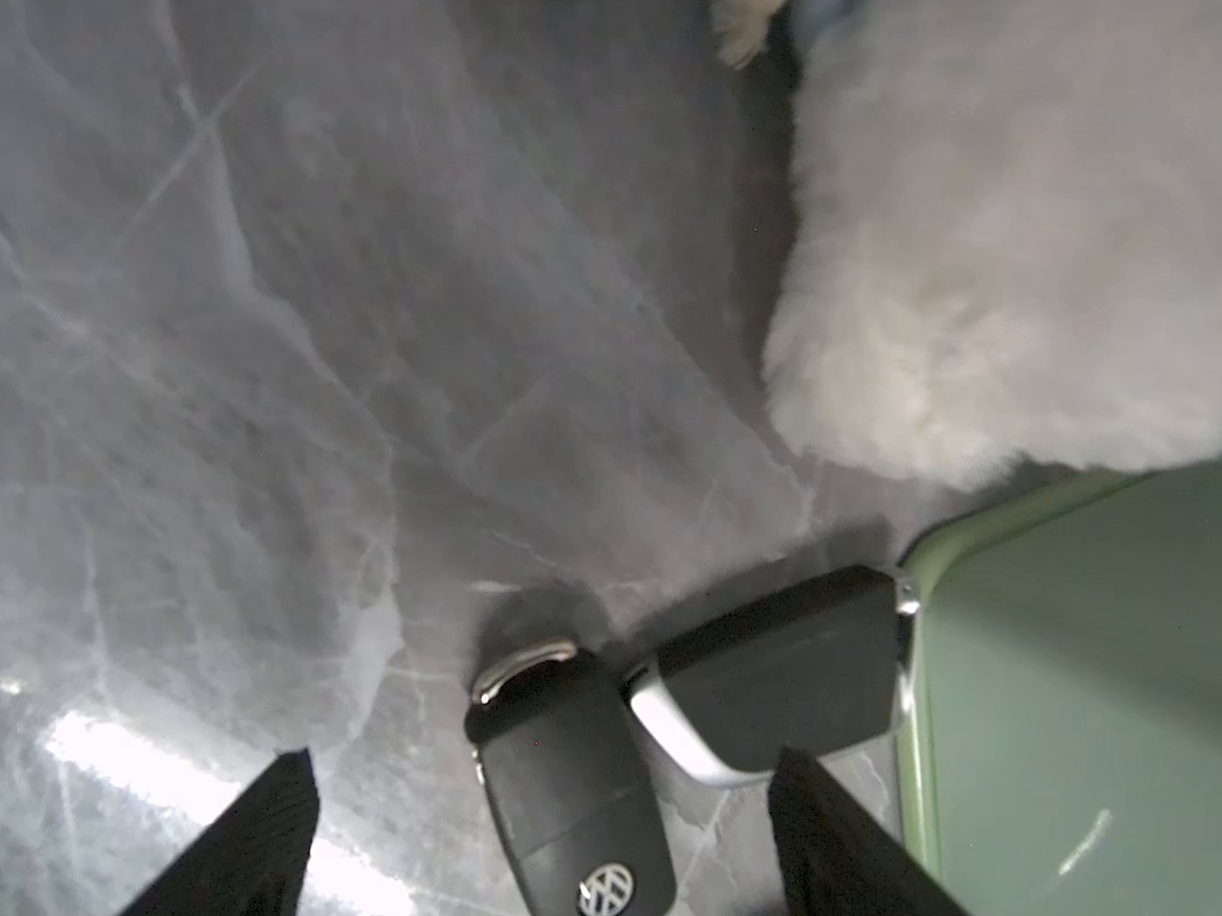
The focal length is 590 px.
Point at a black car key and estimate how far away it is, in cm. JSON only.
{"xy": [562, 771], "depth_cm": 11.8}
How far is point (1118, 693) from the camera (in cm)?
11.3
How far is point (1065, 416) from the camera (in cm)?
9.7
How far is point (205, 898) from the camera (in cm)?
6.6
